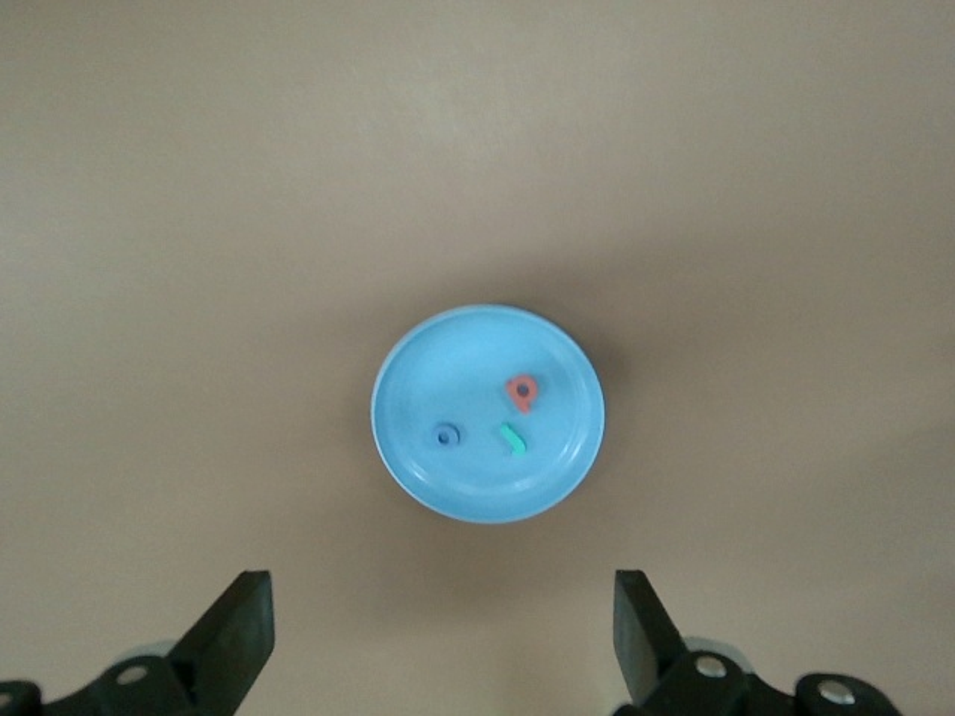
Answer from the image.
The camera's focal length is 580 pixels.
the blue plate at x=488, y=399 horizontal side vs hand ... Right
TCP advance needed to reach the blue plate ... 342 mm
